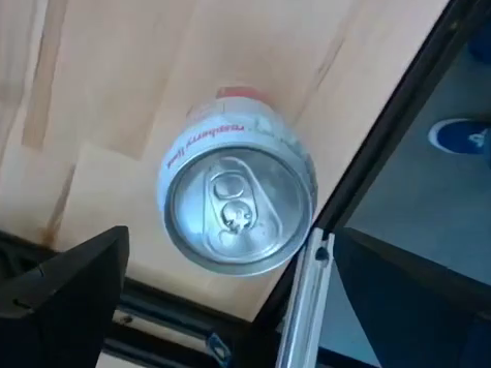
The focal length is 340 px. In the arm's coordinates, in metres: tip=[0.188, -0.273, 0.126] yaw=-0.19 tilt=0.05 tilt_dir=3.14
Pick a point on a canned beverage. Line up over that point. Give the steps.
Canned beverage: pixel (236, 186)
Where the gripper would land: (234, 224)
Error right in the image: about 0.000 m
Error up in the image: about 0.014 m
Image right, in the arm's axes = (cos(yaw), sin(yaw)) = (cos(-0.19), sin(-0.19)) = (0.982, -0.189)
Image up, in the arm's axes = (-sin(yaw), cos(yaw)) = (0.189, 0.982)
Move = error right * image right + error up * image up = 0.000 * (0.982, -0.189) + 0.014 * (0.189, 0.982) = (0.003, 0.014) m
Target = tip + move = (0.188, -0.273) + (0.003, 0.014) = (0.191, -0.259) m
Length of the move = sqrt(0.003^2 + 0.014^2) = 0.014 m
Lined up to begin with (within 0.02 m)? 0.014 < 0.02, so yes
